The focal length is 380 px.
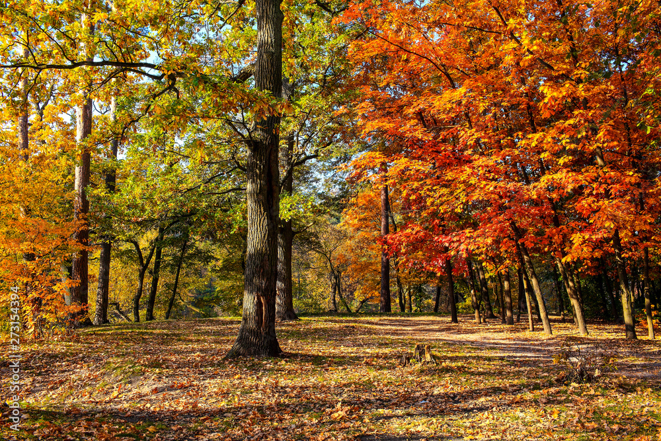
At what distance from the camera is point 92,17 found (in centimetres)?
577

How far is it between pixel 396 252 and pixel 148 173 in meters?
9.34

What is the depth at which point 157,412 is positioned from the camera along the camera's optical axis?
4934 mm

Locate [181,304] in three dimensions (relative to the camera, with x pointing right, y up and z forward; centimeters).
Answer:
(-1173, -661, 3005)

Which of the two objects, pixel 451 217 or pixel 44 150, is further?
pixel 44 150

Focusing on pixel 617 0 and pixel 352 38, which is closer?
pixel 617 0

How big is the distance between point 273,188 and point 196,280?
83.6 feet

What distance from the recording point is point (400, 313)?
21578mm

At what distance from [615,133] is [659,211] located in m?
2.27

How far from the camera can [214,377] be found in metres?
6.32

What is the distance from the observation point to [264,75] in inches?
304

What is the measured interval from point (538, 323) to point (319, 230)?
16176mm

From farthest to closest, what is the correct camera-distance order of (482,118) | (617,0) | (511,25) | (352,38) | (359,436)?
(352,38) → (482,118) → (511,25) → (617,0) → (359,436)

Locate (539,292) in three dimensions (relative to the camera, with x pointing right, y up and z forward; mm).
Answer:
(6360, -2197, 11641)

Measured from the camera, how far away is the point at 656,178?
9.88 metres

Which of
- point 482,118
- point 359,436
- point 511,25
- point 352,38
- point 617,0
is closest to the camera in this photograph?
point 359,436

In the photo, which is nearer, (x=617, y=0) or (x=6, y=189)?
(x=617, y=0)

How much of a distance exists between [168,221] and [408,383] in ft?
36.1

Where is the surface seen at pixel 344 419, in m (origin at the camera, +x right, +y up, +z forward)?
(0.17, -2.44, 4.68)

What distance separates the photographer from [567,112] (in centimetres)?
997

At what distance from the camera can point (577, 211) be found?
31.2 feet

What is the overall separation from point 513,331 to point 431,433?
10698 mm

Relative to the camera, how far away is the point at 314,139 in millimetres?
14047
